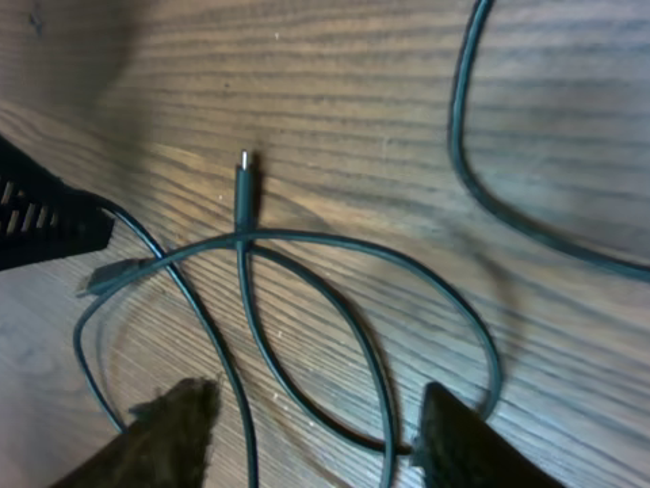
> Suppose you drive the end effector forward by 0.1 metres. Would you still come up short of the small connector seen at 111,271?
A) Yes B) No
A) Yes
> Does the small connector seen at 111,271 appear on the right-hand side relative to the gripper?
A) Yes B) No
B) No
